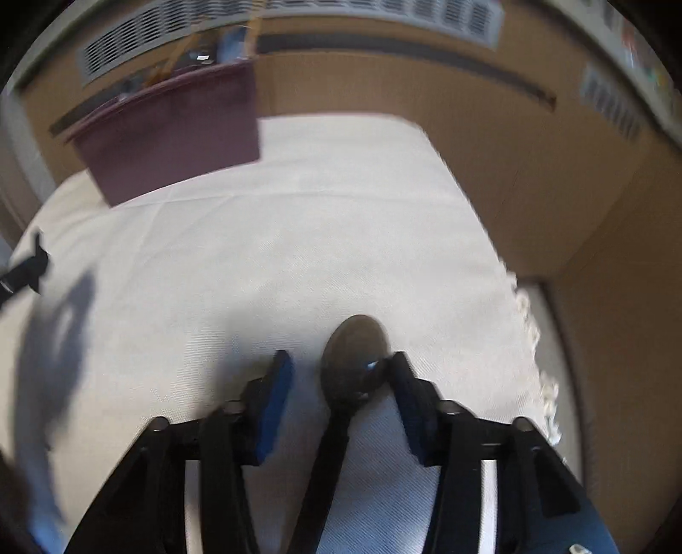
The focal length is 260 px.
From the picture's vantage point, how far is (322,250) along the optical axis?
154 mm

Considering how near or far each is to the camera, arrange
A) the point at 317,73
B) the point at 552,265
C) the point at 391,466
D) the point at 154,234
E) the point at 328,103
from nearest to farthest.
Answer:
the point at 391,466 < the point at 154,234 < the point at 317,73 < the point at 328,103 < the point at 552,265

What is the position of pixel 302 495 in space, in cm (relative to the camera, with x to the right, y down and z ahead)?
(-1.5, 8.6, 8.4)

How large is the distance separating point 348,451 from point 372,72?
1.218 ft

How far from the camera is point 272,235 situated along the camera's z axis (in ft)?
0.526

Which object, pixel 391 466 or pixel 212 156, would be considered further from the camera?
pixel 212 156

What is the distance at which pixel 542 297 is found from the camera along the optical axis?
28.40 inches

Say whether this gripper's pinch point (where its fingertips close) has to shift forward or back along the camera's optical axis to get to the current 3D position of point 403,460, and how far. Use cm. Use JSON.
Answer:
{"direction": "back", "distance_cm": 3.6}

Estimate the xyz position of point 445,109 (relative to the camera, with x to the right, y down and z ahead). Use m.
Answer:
(0.149, -0.252, 0.283)

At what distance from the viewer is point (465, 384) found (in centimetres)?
11.1

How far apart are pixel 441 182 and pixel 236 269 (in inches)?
7.01

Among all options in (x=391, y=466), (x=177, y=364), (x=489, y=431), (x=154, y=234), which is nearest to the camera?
(x=489, y=431)

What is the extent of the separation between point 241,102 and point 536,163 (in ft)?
1.586

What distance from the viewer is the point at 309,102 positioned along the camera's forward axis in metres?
0.277

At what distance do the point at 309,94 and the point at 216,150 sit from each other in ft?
0.533

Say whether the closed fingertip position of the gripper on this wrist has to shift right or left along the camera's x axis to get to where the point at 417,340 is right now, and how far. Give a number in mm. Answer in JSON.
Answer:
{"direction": "right", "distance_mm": 37}

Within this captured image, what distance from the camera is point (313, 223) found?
0.549ft

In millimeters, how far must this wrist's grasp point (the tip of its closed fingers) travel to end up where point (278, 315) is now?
39

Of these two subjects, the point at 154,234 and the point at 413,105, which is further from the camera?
the point at 413,105

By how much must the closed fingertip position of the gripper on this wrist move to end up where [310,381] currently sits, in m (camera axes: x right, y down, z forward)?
(-0.014, 0.005, -0.017)

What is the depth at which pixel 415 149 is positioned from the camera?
23.5 cm

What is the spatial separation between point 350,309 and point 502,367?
0.289 feet

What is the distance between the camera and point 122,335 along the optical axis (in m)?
0.117

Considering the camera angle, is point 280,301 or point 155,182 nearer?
point 280,301

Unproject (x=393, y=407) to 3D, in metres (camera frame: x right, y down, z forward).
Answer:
(0.024, 0.052, 0.106)

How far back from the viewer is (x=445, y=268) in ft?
0.489

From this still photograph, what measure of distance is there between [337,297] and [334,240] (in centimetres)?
4.1
